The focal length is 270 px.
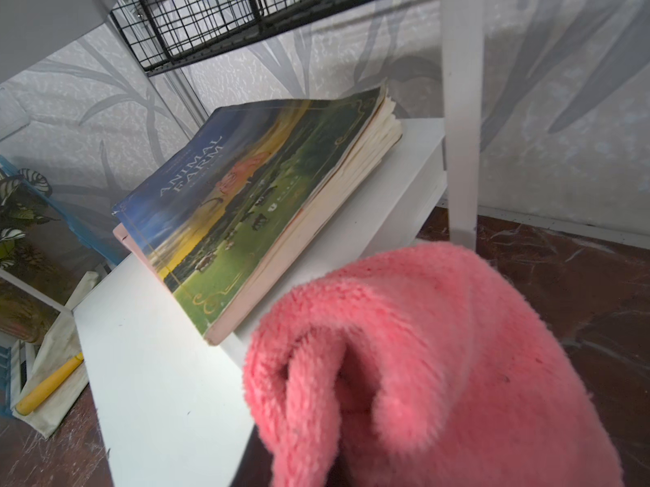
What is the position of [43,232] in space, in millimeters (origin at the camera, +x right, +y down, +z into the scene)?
(-583, -22, 497)

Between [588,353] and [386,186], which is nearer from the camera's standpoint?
[386,186]

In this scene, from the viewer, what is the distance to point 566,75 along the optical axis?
0.917 ft

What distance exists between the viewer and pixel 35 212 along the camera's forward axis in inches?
16.78

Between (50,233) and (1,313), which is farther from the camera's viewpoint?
(50,233)

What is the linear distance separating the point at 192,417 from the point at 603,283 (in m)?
0.370

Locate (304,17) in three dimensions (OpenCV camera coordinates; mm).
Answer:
(-11, -103, 134)

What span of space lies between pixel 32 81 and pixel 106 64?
0.462ft

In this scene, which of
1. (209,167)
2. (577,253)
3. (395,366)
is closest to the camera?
(395,366)

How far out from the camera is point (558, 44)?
26.9 cm

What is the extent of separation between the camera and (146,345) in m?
0.183

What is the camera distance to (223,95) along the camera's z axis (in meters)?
0.619

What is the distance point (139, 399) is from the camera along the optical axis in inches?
6.16

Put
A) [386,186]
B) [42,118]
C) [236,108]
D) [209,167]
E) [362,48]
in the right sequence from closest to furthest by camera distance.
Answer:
1. [386,186]
2. [209,167]
3. [236,108]
4. [362,48]
5. [42,118]

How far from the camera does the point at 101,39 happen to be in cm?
53.8

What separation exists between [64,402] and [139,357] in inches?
16.27

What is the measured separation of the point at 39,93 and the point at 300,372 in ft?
2.551

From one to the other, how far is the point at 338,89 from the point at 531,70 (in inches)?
9.28

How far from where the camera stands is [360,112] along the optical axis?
15.5 cm

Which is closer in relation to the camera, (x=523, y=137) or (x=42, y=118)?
(x=523, y=137)

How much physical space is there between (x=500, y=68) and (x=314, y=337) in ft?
1.143

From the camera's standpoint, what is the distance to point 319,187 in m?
0.139

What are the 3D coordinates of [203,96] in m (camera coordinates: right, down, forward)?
(-0.314, -0.351, 0.671)
